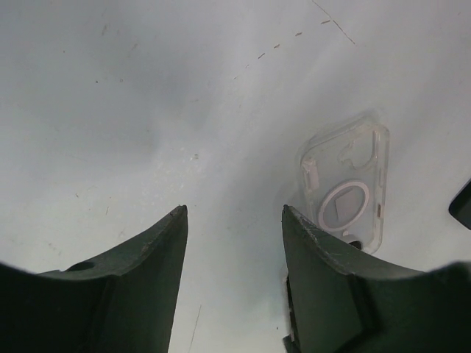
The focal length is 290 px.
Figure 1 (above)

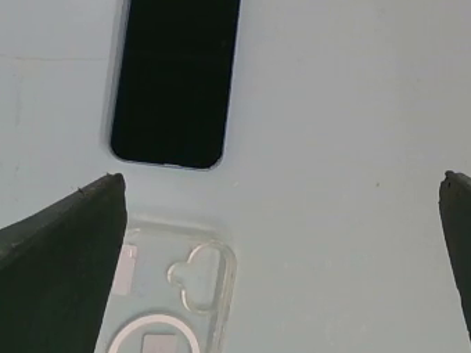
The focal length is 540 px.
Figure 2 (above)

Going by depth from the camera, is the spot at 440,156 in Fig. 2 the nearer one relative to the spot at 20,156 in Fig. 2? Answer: No
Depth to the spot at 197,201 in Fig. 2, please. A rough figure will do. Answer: Roughly 352 millimetres
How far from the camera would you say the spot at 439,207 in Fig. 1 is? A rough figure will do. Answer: Roughly 315 millimetres
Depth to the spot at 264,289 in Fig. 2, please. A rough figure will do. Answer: Roughly 358 millimetres
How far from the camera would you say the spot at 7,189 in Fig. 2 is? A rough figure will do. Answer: Roughly 328 millimetres
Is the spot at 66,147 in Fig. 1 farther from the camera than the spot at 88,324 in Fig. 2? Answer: Yes
